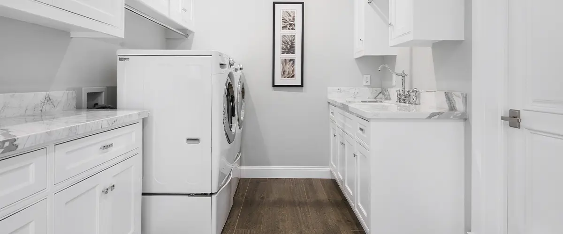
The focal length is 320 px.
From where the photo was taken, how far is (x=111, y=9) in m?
1.78

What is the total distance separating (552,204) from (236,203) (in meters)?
2.12

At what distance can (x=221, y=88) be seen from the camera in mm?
2086

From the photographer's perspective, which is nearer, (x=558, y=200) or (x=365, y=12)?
(x=558, y=200)

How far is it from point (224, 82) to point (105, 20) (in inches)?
30.1

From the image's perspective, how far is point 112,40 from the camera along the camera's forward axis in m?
2.44

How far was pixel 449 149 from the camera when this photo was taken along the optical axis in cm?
187

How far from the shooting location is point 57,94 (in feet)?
6.06

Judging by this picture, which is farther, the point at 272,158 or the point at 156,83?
the point at 272,158

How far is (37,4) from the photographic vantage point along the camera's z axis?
4.13 feet

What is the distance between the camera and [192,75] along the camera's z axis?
77.2 inches

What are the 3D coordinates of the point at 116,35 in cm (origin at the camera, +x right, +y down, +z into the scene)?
(-94, -47, 184)

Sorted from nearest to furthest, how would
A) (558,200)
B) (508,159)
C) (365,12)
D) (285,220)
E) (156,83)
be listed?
(558,200) < (508,159) < (156,83) < (285,220) < (365,12)

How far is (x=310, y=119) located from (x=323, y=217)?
1315mm

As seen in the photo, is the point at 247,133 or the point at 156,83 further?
the point at 247,133

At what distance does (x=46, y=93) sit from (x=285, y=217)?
1.74 m

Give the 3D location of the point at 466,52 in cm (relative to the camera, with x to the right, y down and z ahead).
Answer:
(106, -37, 186)

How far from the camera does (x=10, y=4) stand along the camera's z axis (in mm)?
1138

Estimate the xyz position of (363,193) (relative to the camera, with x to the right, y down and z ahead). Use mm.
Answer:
(522, 486, 2053)

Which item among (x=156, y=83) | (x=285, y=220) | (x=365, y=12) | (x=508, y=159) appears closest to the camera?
(x=508, y=159)

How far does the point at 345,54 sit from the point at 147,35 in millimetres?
2007

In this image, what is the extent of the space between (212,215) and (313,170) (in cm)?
174

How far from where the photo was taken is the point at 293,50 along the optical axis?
349 cm
